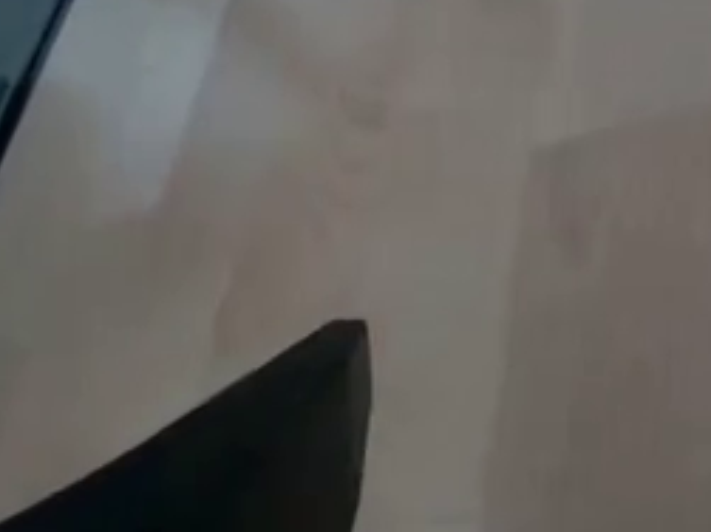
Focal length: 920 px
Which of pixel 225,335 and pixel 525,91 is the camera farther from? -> Pixel 225,335
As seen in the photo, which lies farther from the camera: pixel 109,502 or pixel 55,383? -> Pixel 55,383
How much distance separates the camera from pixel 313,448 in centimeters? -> Around 8.3 centimeters
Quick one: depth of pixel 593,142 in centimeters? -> Around 17.8 centimeters
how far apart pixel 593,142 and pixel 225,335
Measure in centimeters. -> Around 10.5 centimeters
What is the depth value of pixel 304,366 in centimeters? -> Around 9.0 centimeters
